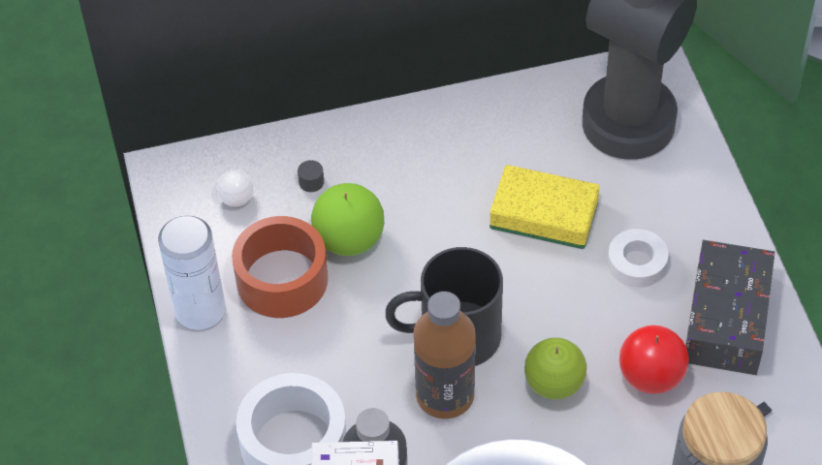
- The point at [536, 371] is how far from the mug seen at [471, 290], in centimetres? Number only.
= 13
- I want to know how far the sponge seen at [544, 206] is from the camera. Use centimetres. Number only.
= 189
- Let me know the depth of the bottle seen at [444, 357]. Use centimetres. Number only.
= 169
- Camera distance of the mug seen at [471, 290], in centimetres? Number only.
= 184
